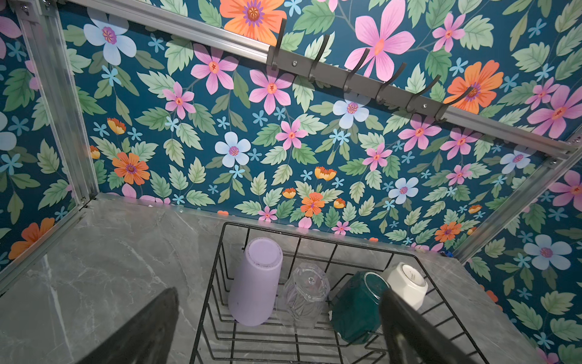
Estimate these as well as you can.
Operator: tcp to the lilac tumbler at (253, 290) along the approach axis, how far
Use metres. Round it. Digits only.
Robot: 0.15
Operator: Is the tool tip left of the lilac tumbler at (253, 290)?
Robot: Nope.
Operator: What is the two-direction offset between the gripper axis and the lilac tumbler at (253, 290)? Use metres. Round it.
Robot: 0.04 left, then 0.19 down
